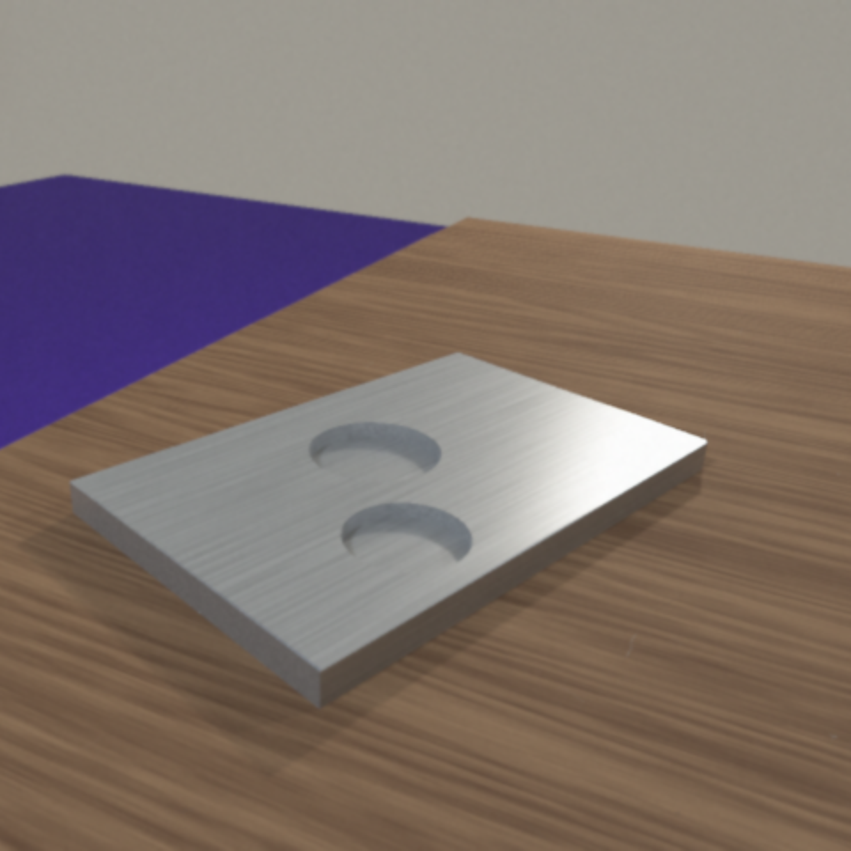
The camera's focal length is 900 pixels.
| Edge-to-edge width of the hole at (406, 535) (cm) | 4 |
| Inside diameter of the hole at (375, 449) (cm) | 5 |
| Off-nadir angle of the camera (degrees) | 65 |
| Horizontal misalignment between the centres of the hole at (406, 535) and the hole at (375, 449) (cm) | 6 |
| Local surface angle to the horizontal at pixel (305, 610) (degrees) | 0 |
